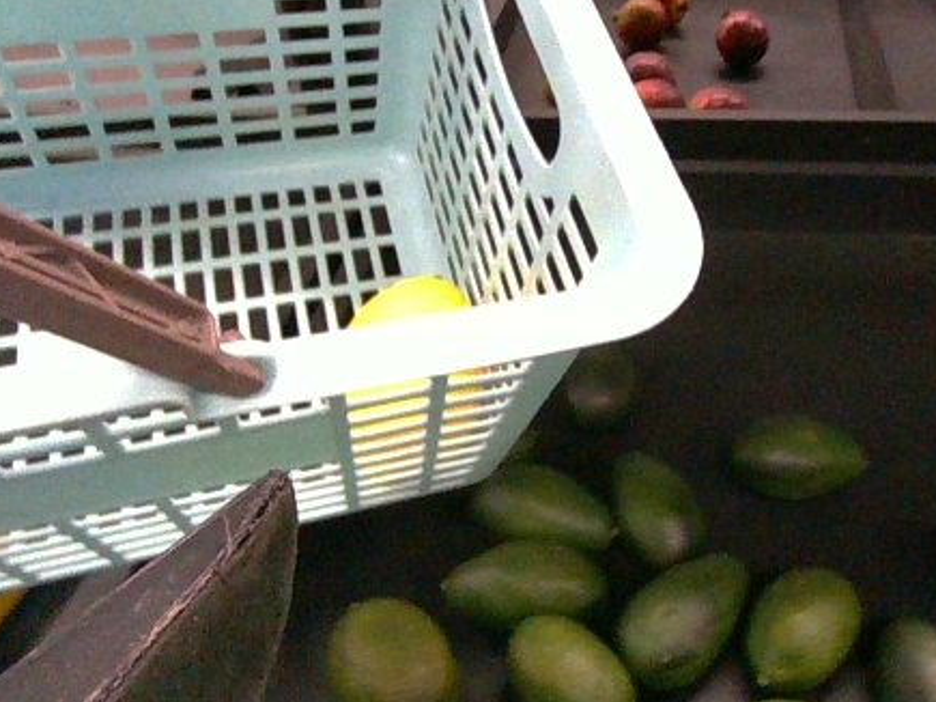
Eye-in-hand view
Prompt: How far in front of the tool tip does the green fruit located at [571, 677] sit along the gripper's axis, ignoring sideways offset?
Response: Roughly 187 mm ahead of the tips.

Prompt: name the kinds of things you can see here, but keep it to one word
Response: produce

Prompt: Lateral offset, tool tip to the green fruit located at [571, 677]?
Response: It comes to 11 mm to the left.

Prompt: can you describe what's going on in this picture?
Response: a pale blue-green plastic basket with slotted sides sits over a dark surface, with a yellow item in its corner. a bunch of green fruits lie below and to the right of it, and some small reddish ones are at the top right. brown and dark gripper parts poke in from the left.

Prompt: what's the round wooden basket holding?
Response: it's a pale plastic rectangular basket, with something yellow inside

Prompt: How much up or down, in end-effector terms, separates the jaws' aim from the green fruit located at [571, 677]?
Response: Estimate: 278 mm down.

